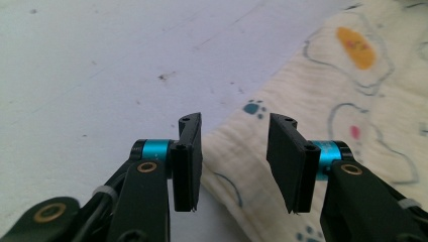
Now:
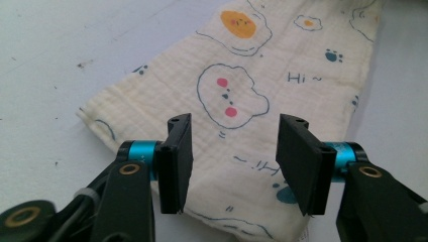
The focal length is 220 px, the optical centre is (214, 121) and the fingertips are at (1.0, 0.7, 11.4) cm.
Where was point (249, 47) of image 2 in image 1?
[369, 83]
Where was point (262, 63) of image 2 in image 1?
[385, 105]
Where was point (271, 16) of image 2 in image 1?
[389, 40]
